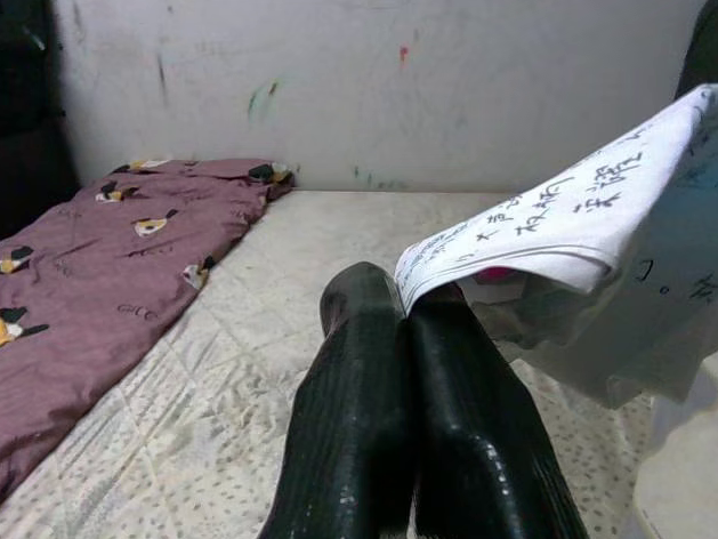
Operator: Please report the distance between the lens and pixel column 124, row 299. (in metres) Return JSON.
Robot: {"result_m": 0.857}
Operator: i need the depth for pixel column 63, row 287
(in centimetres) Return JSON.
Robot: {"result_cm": 91.2}
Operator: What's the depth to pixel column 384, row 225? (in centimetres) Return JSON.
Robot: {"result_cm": 113.7}
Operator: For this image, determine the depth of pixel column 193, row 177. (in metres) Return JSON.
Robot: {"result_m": 1.321}
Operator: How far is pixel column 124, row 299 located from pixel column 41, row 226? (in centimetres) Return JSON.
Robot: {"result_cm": 49.5}
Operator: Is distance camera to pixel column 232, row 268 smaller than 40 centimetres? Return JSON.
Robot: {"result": false}
